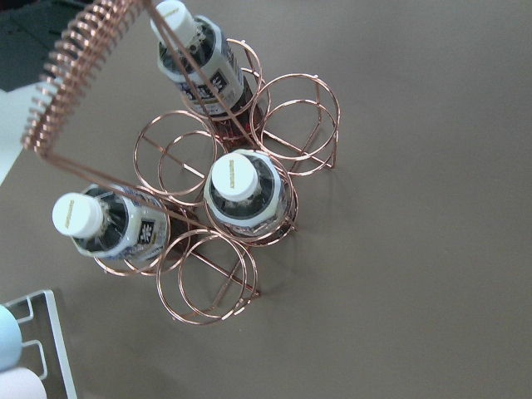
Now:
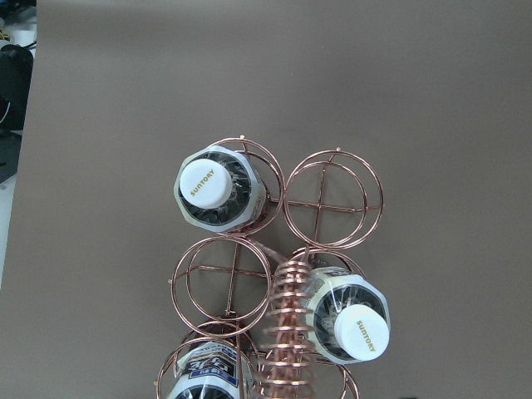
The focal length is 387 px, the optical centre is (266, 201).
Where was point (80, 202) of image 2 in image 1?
[123, 144]
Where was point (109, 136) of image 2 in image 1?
[155, 95]
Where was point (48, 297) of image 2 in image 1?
hidden
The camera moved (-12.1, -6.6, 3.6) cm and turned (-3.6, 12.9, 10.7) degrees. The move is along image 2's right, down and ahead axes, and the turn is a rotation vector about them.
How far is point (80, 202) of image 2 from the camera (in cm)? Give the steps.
In image 1: (123, 144)
Lens distortion: small
With the camera's turn undone = (123, 144) rotated by (3.6, -12.9, -10.7) degrees = (-1, 151)
Parallax in x = -1 - 80 = -81 px
Pixels from centre = -1 - 266 = -267 px
Depth = (focal length · move right - pixels from centre · move ahead) / parallax = (387 · (-12.1) - (-267) · 3.6) / (-81) = (-4682.7 - (-961.2)) / (-81) = -3721.5 / (-81) = 45.9 cm
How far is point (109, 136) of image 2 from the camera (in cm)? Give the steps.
In image 1: (155, 95)
Lens distortion: small
With the camera's turn undone = (155, 95) rotated by (3.6, -12.9, -10.7) degrees = (26, 90)
Parallax in x = 26 - 109 = -83 px
Pixels from centre = 26 - 266 = -240 px
Depth = (focal length · move right - pixels from centre · move ahead) / parallax = (387 · (-12.1) - (-240) · 3.6) / (-83) = (-4682.7 - (-864)) / (-83) = -3818.7 / (-83) = 46.0 cm
